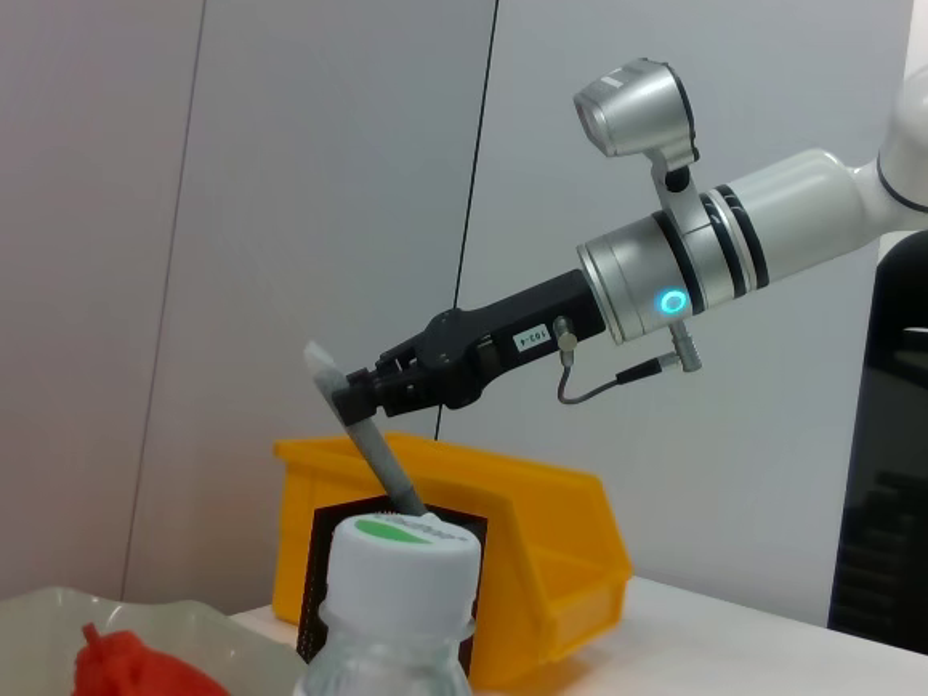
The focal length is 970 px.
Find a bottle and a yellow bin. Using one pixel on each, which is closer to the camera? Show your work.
Bottle: pixel (396, 606), depth ≈ 19.4 cm
Yellow bin: pixel (556, 566), depth ≈ 68.3 cm
Comparison: 19.4 < 68.3
Closer: bottle
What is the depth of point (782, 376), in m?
0.876
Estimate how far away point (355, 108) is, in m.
0.803
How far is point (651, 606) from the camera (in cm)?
80.7
